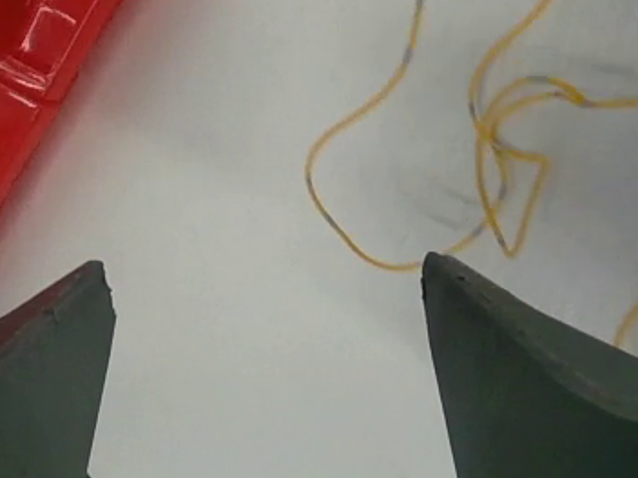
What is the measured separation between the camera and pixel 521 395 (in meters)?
0.097

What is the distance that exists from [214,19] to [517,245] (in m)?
0.148

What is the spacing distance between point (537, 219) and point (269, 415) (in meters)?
0.139

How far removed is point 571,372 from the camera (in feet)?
0.292

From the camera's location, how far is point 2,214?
0.426 metres

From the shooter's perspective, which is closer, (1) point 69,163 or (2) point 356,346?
(2) point 356,346

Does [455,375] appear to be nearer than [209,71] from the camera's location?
Yes

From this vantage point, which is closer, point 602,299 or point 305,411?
point 602,299

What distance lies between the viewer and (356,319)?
0.245m

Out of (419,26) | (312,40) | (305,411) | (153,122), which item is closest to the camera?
(419,26)

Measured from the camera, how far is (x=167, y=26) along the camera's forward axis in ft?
0.955

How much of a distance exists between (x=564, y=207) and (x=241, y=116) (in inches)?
5.06

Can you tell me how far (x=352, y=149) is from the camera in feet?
0.771

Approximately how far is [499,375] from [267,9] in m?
0.184

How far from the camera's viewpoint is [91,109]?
0.340 metres

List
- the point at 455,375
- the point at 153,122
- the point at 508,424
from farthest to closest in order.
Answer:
the point at 153,122, the point at 455,375, the point at 508,424

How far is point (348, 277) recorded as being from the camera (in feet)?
0.802

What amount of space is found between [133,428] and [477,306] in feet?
0.917

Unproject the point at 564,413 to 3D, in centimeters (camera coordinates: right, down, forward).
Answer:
(2.8, 2.0, 8.3)

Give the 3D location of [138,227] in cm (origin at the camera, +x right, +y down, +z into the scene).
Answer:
(-8.4, -0.6, 32.6)

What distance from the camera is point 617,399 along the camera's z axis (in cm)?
7.8

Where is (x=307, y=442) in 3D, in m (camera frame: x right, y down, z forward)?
(-0.005, 0.076, 0.271)

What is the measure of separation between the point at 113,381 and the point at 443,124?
23.3 centimetres
